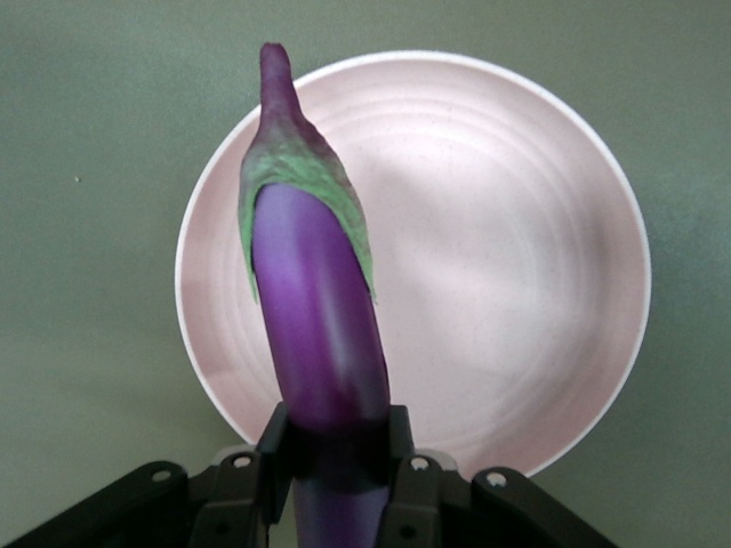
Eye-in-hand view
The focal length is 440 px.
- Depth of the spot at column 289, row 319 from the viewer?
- It's roughly 12.7 centimetres from the lens.
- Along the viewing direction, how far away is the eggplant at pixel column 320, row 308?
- I'd say 12.5 centimetres.
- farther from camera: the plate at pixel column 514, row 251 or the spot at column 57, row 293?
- The farther one is the spot at column 57, row 293.
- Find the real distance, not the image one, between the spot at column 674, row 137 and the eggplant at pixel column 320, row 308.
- Looks like 17.1 centimetres.
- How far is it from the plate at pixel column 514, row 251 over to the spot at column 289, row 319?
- About 11.5 centimetres.
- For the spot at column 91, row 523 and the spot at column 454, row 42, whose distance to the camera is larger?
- The spot at column 454, row 42 is farther.
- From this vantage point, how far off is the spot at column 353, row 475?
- It's 13.7 centimetres away.
